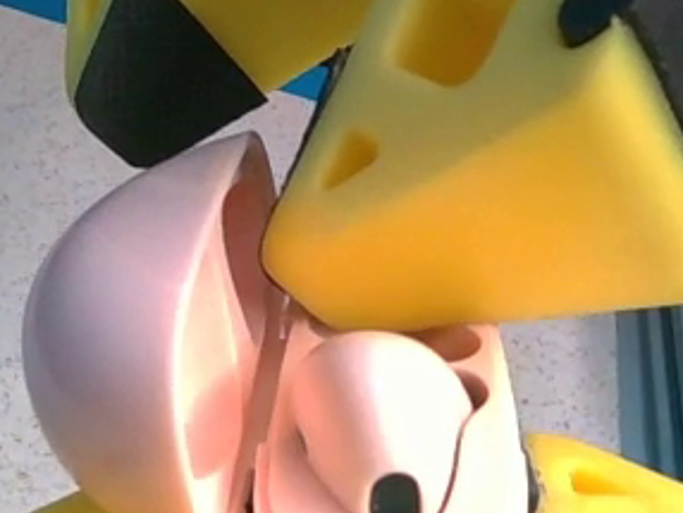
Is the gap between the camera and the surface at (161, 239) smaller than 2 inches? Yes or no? no
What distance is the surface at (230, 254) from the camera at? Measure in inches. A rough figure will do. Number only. 3
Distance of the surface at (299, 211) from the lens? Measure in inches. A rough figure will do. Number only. 3
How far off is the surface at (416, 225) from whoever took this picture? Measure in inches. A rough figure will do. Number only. 3
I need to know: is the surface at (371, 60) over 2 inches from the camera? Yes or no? yes
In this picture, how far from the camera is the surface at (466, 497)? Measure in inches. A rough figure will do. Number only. 3
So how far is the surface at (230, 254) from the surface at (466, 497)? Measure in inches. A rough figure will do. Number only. 1
